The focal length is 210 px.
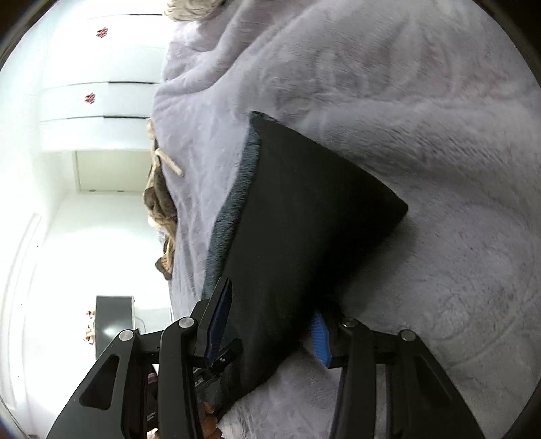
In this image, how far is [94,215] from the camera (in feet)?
6.508

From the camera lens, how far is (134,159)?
1.917 metres

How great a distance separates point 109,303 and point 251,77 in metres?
2.198

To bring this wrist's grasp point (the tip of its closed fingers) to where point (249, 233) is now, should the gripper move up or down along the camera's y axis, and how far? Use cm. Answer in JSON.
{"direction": "up", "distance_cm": 3.3}

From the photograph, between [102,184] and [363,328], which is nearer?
[363,328]

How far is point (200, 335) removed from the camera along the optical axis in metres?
0.069

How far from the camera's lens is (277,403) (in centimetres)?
14.6

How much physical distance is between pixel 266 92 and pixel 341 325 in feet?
0.588

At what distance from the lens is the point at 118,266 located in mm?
1834

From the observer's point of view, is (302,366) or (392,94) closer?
(392,94)

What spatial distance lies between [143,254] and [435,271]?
100.35 inches

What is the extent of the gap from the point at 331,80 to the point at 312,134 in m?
0.040

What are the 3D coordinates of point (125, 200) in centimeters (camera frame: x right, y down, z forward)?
(-199.4, -40.6, 240.9)

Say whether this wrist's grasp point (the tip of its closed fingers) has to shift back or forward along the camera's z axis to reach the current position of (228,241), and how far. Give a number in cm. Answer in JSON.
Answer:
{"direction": "forward", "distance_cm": 7.5}

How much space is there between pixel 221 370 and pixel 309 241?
192 mm

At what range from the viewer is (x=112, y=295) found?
5.113ft

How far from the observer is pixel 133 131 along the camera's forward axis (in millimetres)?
1601

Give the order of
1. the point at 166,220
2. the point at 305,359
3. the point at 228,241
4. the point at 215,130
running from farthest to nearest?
the point at 166,220 > the point at 215,130 > the point at 228,241 > the point at 305,359

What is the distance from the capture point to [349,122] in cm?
9.5

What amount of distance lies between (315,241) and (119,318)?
83.57 inches

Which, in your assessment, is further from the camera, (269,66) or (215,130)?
(215,130)

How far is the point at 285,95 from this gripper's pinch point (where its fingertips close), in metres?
0.141

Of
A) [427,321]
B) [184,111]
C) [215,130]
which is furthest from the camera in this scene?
[184,111]

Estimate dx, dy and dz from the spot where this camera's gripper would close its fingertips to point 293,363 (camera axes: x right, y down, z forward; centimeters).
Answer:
(2.0, 6.9, 0.8)

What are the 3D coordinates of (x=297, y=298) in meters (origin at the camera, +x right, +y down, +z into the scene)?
(0.017, 0.039, 0.112)

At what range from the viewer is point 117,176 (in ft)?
6.717

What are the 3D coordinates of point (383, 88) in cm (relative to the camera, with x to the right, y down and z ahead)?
(5.4, -6.5, 6.7)
